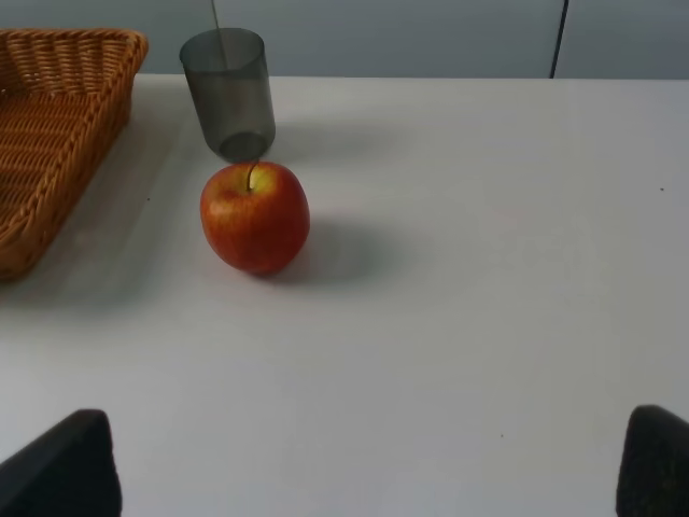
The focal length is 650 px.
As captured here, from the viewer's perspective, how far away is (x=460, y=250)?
50.3 cm

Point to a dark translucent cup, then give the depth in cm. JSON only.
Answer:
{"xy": [227, 95], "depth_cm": 52.9}

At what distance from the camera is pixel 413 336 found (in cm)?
45.3

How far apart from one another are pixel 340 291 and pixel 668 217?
264 mm

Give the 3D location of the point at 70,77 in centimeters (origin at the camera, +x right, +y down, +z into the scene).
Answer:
(-26.6, -17.6, 63.7)

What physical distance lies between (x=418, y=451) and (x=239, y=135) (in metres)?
0.310

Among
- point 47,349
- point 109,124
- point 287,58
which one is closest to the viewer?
point 47,349

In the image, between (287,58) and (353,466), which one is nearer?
(353,466)

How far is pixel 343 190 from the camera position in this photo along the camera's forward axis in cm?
55.2

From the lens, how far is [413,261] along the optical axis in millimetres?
497

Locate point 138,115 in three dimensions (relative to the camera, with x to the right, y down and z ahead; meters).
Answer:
(-0.199, -0.137, 0.631)

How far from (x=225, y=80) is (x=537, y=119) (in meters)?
0.284

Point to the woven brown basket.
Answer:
(48, 152)

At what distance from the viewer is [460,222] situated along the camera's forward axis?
0.523 m

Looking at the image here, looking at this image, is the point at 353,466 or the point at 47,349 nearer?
the point at 353,466

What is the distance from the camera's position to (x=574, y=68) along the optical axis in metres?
0.720

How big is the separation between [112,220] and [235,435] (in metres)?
0.228

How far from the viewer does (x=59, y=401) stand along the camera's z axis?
43.1 centimetres

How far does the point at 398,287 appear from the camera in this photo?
0.482 m

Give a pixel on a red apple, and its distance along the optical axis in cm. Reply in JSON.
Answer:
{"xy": [255, 215], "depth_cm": 45.0}
